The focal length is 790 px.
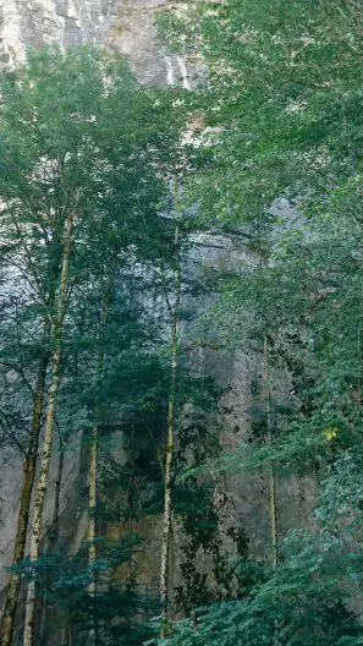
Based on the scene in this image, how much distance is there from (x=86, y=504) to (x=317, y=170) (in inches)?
311

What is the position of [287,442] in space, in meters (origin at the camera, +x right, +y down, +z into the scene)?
(1.11, 1.22, 8.47)

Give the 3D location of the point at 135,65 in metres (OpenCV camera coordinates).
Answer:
(-1.27, -6.99, 20.71)

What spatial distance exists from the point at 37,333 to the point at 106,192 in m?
2.63

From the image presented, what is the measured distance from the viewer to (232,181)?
9282 millimetres

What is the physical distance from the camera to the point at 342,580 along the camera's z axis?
28.9 feet

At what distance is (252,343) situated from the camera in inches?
575

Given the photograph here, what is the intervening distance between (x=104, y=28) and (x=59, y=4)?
1.56 metres

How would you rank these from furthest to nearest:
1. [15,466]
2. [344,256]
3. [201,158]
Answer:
[15,466] > [201,158] > [344,256]

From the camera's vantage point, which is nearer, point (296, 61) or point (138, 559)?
point (296, 61)

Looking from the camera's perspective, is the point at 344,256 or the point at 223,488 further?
the point at 223,488

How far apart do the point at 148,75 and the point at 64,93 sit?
9068mm

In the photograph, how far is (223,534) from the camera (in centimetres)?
1386

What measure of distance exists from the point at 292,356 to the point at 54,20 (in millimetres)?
12733

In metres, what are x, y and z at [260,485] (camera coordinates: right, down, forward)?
(1.40, 2.80, 14.30)

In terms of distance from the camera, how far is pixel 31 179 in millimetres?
12201

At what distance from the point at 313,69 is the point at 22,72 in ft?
18.6

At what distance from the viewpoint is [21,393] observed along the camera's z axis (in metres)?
14.8

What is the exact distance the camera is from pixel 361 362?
8.26 m

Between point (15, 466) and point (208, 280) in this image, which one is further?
point (15, 466)

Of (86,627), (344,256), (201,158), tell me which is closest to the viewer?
(344,256)

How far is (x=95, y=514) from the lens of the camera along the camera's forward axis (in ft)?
37.9

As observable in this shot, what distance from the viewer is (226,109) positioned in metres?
10.3
